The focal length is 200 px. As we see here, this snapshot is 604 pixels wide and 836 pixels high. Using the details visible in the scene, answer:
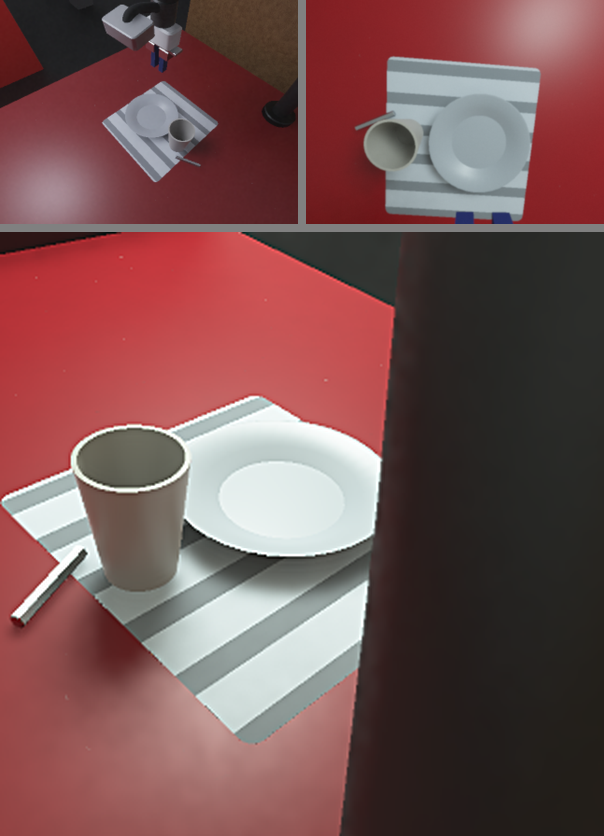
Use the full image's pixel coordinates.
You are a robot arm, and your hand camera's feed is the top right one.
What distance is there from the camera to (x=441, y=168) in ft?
1.051

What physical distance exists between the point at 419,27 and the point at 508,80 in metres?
0.160

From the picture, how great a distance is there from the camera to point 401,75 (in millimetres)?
328

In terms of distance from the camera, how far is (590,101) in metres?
0.318

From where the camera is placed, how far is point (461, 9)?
316 millimetres

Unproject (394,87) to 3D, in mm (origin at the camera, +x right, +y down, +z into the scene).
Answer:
(-95, -37, 330)

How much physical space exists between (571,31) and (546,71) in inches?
2.73

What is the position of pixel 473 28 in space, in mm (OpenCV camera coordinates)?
(28, -126, 317)

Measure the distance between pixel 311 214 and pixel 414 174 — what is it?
0.641 feet

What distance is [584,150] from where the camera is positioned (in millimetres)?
325

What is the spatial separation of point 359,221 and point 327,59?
276 mm

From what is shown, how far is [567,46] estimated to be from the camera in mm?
313

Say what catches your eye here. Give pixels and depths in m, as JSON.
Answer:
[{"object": "cup", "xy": [393, 143], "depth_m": 0.316}, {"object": "plate", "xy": [479, 143], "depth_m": 0.328}]

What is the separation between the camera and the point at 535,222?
1.116ft

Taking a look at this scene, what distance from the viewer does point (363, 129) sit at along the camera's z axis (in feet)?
1.110
